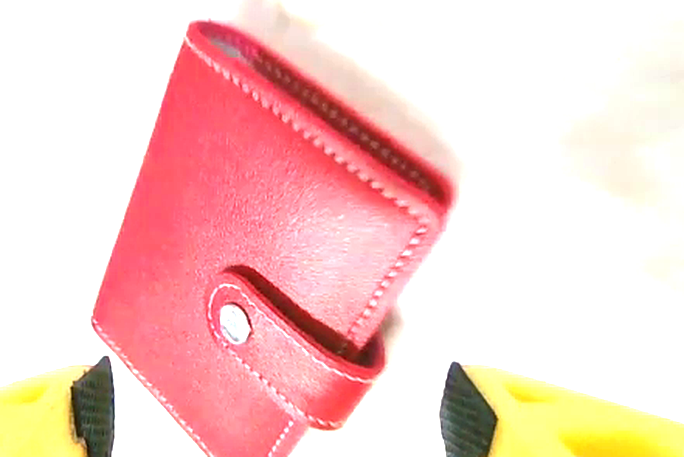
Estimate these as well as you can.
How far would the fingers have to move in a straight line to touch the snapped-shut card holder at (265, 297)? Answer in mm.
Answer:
47
